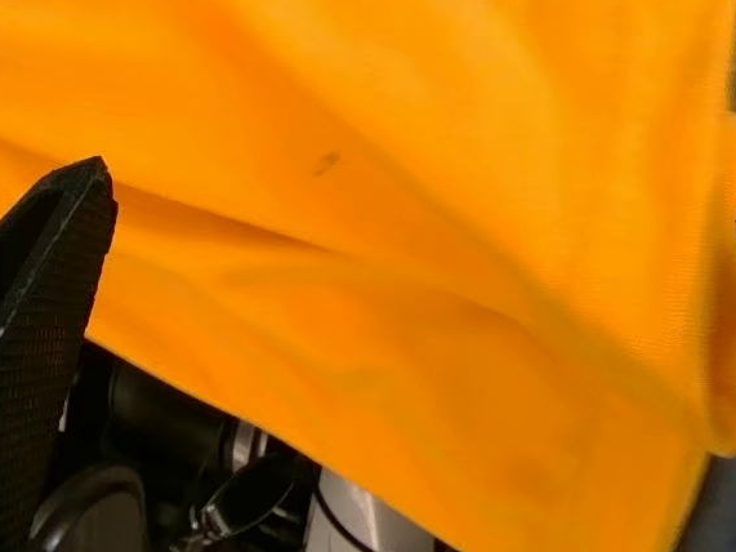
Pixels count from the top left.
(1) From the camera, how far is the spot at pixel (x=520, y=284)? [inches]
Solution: roughly 6.1 inches
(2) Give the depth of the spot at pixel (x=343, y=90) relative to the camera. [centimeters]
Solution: roughly 16.4 centimeters
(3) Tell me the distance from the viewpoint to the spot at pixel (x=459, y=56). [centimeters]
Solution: roughly 16.1 centimeters
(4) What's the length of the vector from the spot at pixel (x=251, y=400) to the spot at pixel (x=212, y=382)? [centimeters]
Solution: roughly 1.5 centimeters
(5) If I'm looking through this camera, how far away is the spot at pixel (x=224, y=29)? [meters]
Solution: roughly 0.181 meters
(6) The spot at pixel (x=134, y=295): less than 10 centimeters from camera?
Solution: no
